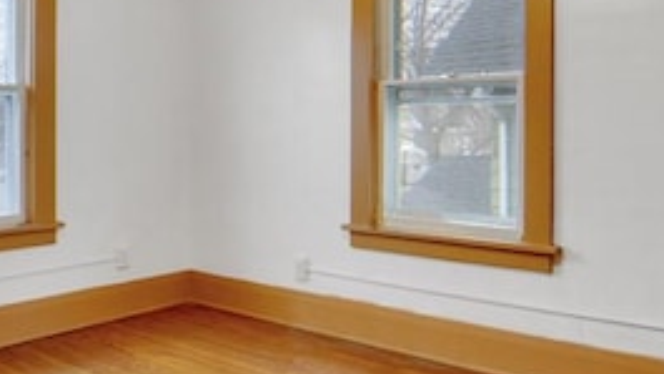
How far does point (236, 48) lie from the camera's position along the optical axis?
4300 mm

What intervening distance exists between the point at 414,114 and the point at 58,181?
6.68ft

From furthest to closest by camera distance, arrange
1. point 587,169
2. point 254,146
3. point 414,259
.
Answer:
point 254,146
point 414,259
point 587,169

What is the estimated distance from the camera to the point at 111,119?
4147 millimetres

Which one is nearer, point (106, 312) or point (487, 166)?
point (487, 166)

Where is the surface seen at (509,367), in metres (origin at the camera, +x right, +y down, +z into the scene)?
(0.81, 0.81, 3.27)

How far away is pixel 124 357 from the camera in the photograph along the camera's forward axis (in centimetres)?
354

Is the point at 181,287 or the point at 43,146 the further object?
the point at 181,287

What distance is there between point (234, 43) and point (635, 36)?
7.81ft

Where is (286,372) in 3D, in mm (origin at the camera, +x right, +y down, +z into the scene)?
(-217, 862, 3346)

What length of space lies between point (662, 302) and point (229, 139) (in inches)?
103

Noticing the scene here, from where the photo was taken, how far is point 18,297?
12.4ft

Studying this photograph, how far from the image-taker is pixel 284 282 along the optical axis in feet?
13.6

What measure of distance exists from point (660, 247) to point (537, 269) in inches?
20.5

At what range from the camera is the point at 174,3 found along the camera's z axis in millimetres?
4430

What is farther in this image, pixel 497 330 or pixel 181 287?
pixel 181 287

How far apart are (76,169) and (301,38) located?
1513 millimetres

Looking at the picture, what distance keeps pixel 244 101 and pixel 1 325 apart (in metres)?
1.84

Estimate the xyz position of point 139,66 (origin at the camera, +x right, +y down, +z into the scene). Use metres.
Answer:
(-1.21, -0.76, 4.27)

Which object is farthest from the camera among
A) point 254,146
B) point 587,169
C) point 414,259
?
point 254,146

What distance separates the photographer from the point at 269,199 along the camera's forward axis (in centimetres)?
420

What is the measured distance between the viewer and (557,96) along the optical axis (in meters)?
3.07

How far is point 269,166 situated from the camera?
4.19 metres
